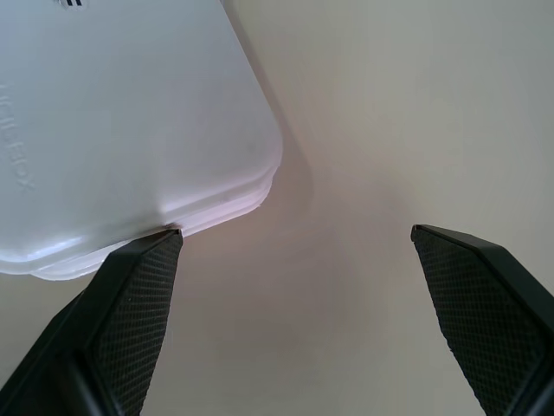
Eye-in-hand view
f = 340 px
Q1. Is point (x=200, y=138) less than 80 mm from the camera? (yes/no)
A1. no

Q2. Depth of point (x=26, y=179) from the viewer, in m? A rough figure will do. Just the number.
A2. 0.08

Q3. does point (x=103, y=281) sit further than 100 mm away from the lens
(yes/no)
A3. no

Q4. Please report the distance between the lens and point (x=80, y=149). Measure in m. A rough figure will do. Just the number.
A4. 0.09

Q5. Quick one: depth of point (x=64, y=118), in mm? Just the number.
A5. 90

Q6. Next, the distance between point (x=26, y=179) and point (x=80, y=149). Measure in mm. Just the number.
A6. 15

